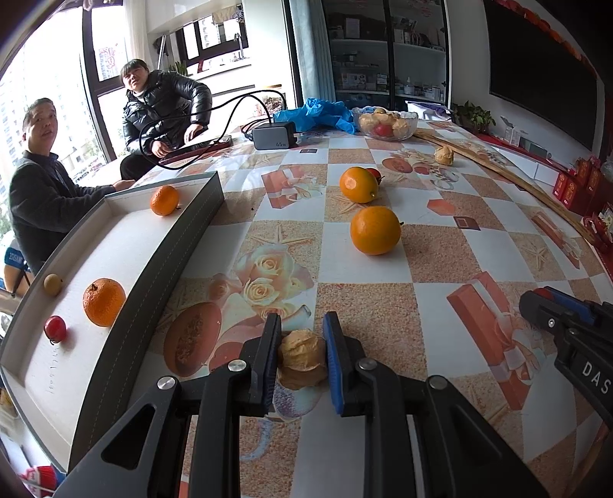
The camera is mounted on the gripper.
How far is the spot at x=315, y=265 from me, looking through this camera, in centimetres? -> 16 centimetres
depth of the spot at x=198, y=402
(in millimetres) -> 60 millimetres
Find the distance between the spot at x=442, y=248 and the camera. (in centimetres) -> 16 centimetres
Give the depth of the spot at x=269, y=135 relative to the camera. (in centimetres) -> 34 centimetres
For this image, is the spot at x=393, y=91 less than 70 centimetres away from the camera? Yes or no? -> no
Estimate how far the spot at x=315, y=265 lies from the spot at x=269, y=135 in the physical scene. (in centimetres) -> 28 centimetres
